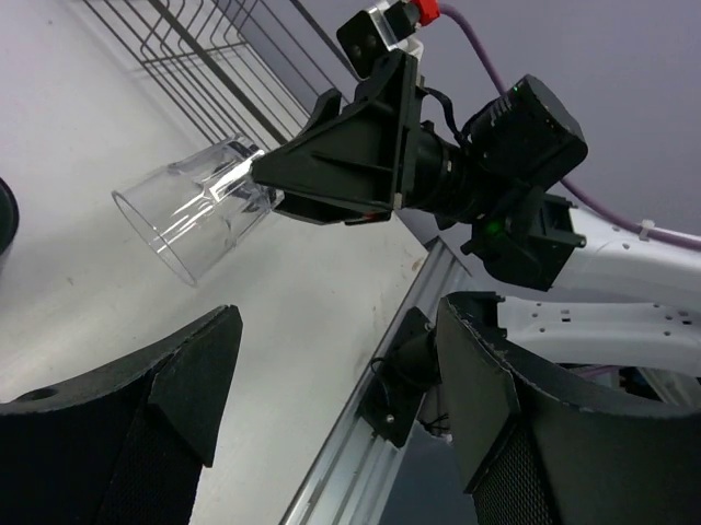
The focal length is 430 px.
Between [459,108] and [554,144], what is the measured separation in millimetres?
387

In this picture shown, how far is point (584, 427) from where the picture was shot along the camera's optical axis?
6.2 centimetres

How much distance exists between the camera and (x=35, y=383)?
0.30 metres

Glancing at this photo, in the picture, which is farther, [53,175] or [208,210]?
[53,175]

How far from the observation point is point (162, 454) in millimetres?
95

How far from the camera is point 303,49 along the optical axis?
2.226 feet

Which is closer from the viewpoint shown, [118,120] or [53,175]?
[53,175]

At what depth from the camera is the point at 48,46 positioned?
42.5 centimetres

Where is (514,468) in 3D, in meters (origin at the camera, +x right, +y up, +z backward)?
(0.032, -0.041, -0.085)

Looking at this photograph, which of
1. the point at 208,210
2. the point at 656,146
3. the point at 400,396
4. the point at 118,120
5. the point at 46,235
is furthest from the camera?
the point at 656,146

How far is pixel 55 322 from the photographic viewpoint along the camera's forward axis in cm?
32.2

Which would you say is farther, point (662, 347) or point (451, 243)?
point (451, 243)

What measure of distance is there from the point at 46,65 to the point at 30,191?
0.499 feet

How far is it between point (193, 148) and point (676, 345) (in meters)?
0.53

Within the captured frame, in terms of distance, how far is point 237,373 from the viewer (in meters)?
0.40

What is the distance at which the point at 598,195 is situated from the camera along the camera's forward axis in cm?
62.4

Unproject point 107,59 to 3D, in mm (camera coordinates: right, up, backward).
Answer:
(-276, 228, -466)

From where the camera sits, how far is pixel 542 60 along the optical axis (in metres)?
0.56

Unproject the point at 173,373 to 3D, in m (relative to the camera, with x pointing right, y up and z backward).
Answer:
(-0.042, -0.025, -0.098)

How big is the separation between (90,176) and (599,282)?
0.46 meters

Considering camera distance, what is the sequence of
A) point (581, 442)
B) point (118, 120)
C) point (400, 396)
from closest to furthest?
1. point (581, 442)
2. point (118, 120)
3. point (400, 396)

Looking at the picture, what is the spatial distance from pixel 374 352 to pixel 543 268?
0.847 feet

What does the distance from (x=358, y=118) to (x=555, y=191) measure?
0.49 meters
